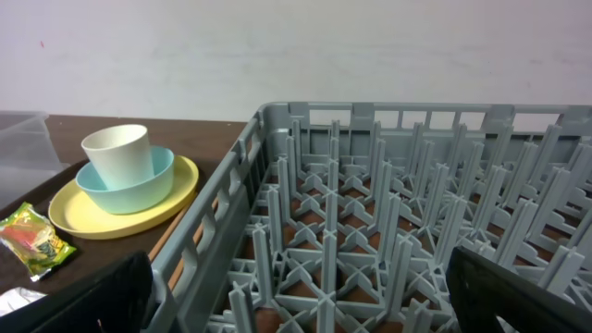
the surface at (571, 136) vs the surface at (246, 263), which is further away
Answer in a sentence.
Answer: Looking at the surface at (571, 136) and the surface at (246, 263), the one further back is the surface at (571, 136).
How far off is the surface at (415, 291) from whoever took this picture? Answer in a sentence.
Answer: In camera coordinates, the surface at (415, 291) has a depth of 10.3 inches.
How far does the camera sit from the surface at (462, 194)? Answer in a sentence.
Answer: The surface at (462, 194) has a depth from the camera of 14.5 inches.
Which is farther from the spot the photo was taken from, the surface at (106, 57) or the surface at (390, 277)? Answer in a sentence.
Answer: From the camera's viewpoint, the farther of the surface at (106, 57) and the surface at (390, 277) is the surface at (106, 57).
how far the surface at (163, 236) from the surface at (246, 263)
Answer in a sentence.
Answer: As the crow flies, the surface at (163, 236) to the surface at (246, 263) is 4.5 inches.
